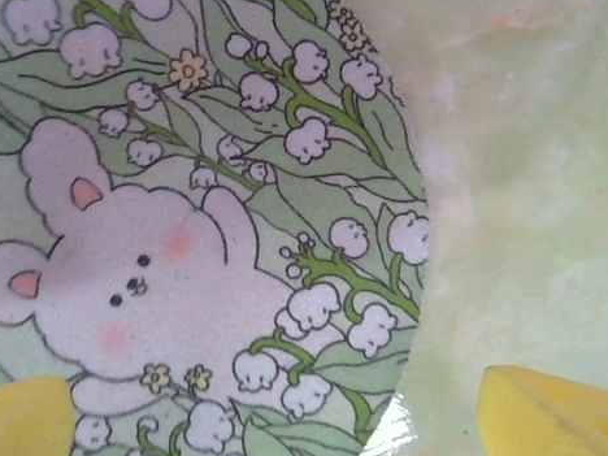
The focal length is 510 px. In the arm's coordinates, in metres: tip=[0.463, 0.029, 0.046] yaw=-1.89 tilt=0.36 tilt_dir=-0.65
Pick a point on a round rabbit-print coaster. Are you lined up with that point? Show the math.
Round rabbit-print coaster: pixel (137, 182)
Where the gripper would land: (259, 334)
Offset right in the picture ≈ -0.027 m
Offset up in the picture ≈ 0.038 m
Picture right, in the arm's axes = (cos(yaw), sin(yaw)) = (cos(-1.89), sin(-1.89)) = (-0.314, -0.949)
Picture up, in the arm's axes = (-sin(yaw), cos(yaw)) = (0.949, -0.314)
Move = offset right * picture right + offset up * picture up = -0.027 * (-0.314, -0.949) + 0.038 * (0.949, -0.314) = (0.045, 0.014) m
New position = tip + move = (0.463, 0.029) + (0.045, 0.014) = (0.508, 0.043) m
Length of the move = sqrt(0.045^2 + 0.014^2) = 0.047 m
Lined up (within 0.02 m)? 0.047 >= 0.02, so no
